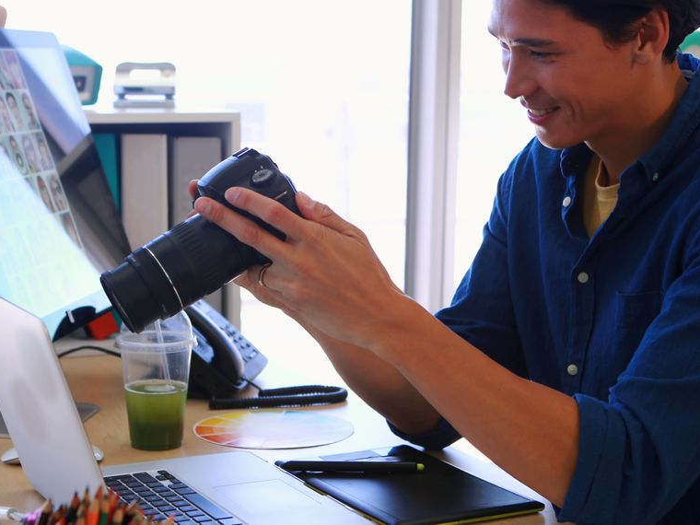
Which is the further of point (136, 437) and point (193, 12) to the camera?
point (193, 12)

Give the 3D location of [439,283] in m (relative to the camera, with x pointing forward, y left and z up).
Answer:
(2.96, -0.25, -0.06)

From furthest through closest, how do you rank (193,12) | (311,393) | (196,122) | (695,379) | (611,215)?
(193,12), (196,122), (311,393), (611,215), (695,379)

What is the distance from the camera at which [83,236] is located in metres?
1.48

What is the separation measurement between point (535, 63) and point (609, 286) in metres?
0.26

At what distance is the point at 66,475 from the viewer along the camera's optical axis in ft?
2.93

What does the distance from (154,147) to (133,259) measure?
2.99 feet

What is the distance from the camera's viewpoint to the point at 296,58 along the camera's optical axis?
2.79 metres

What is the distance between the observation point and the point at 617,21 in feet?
3.40

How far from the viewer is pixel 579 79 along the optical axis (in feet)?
3.48

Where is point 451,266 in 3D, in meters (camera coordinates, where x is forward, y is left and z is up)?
(2.96, -0.29, -0.01)

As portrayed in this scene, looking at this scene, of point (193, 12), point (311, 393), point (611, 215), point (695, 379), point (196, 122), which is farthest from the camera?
point (193, 12)

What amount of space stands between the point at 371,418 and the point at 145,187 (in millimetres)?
704

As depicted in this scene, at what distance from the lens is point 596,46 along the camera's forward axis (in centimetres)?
105

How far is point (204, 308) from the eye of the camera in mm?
1553

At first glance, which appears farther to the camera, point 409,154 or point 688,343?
point 409,154

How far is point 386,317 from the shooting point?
920 mm

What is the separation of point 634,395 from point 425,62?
80.8 inches

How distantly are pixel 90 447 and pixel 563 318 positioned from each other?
58 centimetres

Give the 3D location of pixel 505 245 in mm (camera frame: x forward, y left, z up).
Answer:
(1314, -194, 21)

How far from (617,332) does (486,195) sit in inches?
79.6

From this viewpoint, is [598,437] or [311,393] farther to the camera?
[311,393]

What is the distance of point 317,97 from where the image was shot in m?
2.87
